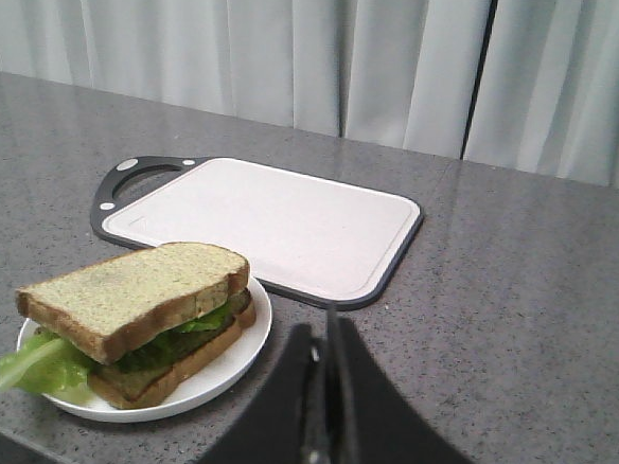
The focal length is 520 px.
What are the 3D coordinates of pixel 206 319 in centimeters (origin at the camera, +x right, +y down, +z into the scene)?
(-7.2, 6.1, 36.8)

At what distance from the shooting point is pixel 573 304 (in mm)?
484

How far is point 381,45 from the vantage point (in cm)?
76.6

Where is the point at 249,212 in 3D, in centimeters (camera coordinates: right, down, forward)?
(-6.9, -2.3, 59.8)

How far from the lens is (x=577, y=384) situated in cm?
39.6

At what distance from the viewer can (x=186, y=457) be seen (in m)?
0.326

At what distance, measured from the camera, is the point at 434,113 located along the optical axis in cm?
77.7

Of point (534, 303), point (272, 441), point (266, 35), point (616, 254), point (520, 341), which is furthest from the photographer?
point (266, 35)

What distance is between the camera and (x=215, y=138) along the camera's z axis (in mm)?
818

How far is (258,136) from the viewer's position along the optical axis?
0.838m

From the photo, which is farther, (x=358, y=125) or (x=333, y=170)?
(x=358, y=125)

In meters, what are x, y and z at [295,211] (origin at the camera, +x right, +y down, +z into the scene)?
(-0.017, -0.024, 0.605)

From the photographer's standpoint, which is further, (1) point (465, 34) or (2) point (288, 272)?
(1) point (465, 34)

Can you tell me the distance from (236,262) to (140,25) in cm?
68.5

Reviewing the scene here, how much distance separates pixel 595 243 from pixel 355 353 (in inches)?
22.88

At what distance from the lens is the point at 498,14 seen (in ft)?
2.225

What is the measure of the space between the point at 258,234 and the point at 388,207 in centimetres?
16.7

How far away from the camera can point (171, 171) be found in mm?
699

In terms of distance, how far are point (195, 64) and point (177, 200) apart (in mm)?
389

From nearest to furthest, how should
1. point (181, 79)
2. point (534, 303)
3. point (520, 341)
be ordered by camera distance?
point (520, 341) → point (534, 303) → point (181, 79)

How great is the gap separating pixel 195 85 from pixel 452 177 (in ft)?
1.584

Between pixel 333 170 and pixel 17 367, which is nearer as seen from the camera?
pixel 17 367

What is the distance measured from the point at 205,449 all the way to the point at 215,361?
0.229 ft
